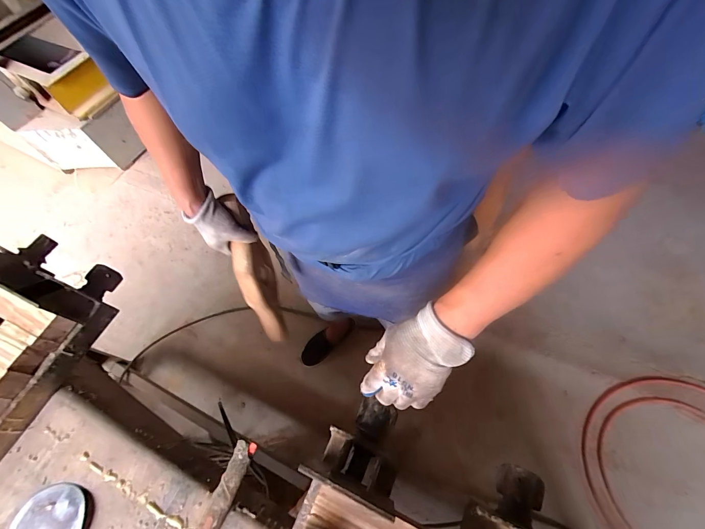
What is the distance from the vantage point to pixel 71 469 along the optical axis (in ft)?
1.713

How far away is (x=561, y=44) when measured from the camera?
169 millimetres

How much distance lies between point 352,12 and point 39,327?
70.8 centimetres

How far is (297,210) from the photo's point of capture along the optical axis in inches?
12.40

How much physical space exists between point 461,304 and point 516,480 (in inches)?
10.52

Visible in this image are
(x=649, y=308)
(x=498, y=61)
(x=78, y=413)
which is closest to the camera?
(x=498, y=61)

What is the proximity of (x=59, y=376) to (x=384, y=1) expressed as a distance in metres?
0.774

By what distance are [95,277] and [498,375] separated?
1.261 m

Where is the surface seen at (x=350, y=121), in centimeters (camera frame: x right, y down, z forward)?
(-0.1, -9.0, 20.4)

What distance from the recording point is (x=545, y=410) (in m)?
1.139

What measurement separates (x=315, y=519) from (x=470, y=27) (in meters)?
0.500

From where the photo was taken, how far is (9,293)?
59.2 cm

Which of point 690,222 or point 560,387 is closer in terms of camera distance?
point 560,387

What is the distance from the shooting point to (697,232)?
1296mm

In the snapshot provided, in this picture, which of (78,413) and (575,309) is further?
(575,309)

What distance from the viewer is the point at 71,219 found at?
1.795 metres

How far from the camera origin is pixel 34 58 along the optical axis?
166.4 cm

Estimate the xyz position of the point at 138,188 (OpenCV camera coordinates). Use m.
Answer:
(-1.210, -0.429, 1.828)

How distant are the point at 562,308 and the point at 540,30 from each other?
1.313 meters

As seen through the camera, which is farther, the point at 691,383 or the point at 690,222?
the point at 690,222

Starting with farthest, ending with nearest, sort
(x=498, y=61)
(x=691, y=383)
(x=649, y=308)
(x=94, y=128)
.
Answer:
(x=94, y=128) > (x=649, y=308) > (x=691, y=383) > (x=498, y=61)

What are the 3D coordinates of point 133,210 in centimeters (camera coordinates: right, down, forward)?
(-121.1, -29.8, 178.3)

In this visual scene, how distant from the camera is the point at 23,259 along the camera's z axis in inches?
26.55
